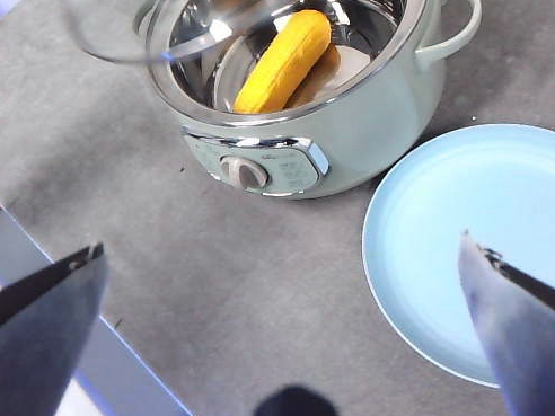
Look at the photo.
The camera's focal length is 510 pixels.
Input: what move, relative to the hand itself, reaches the corn located at (x=299, y=44)
Round it.
Output: right 1 centimeter / up 0 centimeters / forward 34 centimeters
Input: Where's the plate located at (x=535, y=194) relative to the claw, left or right?
(a) right (b) left
Output: (a)
Input: How far away does the plate located at (x=535, y=194) sit from the point where this was shot?
(a) 59 centimeters (b) 27 centimeters (c) 40 centimeters (d) 18 centimeters
Output: (c)
